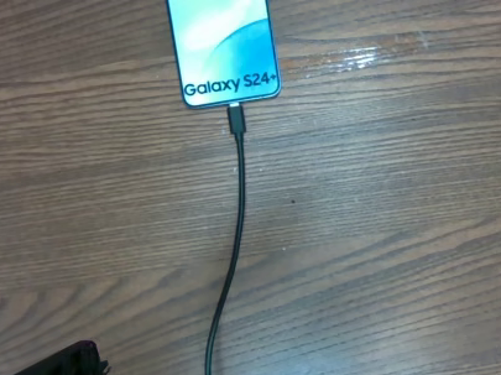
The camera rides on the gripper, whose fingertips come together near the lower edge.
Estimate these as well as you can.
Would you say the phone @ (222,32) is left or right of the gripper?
Left
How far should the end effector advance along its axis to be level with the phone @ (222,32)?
25.9 centimeters
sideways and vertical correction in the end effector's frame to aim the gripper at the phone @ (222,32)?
5.7 centimeters to the left; 6.8 centimeters up
